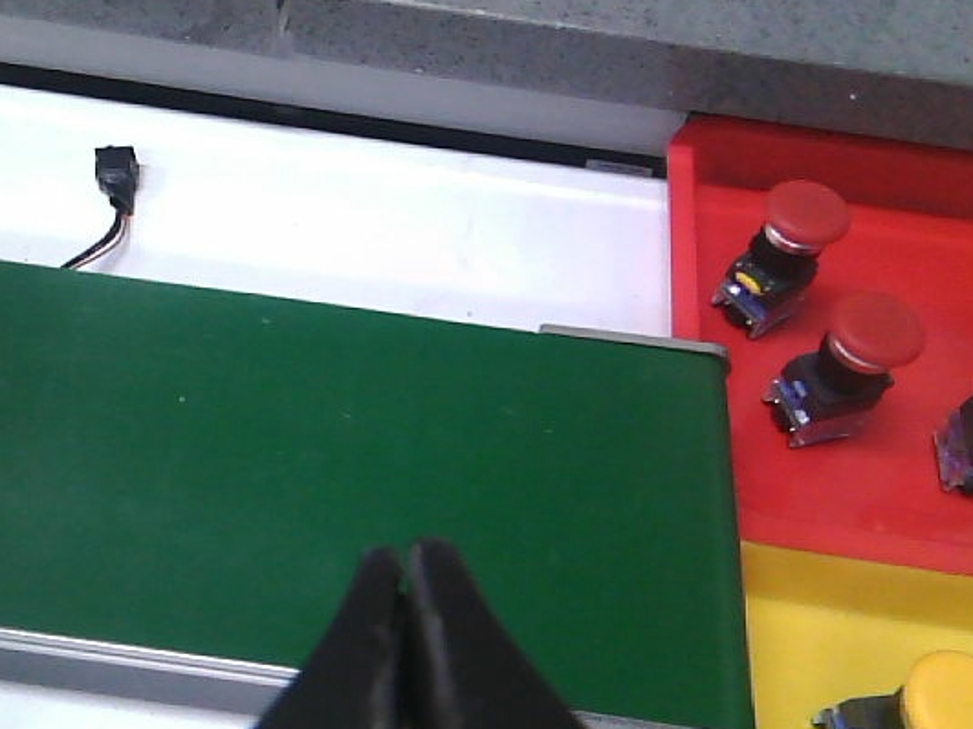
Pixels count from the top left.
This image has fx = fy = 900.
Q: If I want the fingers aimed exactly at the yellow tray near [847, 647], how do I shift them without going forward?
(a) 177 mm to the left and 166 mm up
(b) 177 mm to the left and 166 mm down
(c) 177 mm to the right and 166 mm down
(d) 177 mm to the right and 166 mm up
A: (c)
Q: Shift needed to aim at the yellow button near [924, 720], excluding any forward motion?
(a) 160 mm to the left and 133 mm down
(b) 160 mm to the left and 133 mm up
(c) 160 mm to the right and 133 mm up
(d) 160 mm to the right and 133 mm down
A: (d)
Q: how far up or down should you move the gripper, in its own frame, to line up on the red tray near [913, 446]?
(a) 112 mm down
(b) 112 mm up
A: (a)
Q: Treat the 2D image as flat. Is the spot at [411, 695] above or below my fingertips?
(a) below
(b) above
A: (a)
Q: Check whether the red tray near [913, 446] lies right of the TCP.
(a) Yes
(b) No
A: (a)
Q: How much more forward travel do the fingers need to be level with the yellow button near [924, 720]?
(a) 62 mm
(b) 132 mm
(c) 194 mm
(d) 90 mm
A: (b)
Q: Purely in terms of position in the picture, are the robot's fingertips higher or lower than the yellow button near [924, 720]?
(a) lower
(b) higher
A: (b)
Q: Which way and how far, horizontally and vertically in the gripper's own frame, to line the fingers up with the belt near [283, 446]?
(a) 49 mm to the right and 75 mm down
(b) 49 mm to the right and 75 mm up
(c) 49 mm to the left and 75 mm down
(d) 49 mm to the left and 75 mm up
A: (c)
